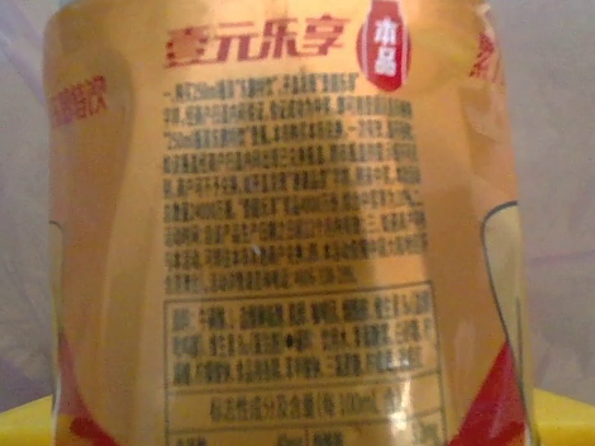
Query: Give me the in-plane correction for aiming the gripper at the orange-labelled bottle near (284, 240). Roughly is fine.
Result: left by 0 centimeters, up by 5 centimeters
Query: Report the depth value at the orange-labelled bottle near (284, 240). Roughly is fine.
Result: 6 centimeters
